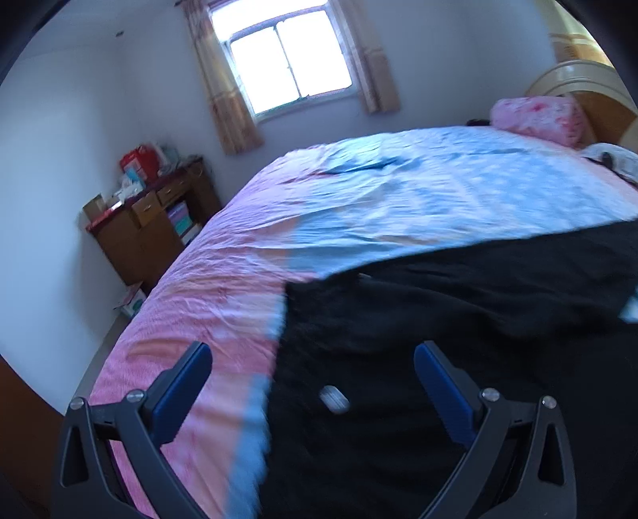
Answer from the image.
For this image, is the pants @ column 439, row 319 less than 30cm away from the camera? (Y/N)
Y.

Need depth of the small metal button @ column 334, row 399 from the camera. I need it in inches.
6.7in.

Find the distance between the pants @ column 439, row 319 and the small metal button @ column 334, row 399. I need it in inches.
4.3in.

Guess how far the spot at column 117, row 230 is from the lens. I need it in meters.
1.265m.

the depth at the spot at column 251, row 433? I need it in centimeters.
17.4cm.

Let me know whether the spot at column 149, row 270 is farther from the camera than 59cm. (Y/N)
Y.

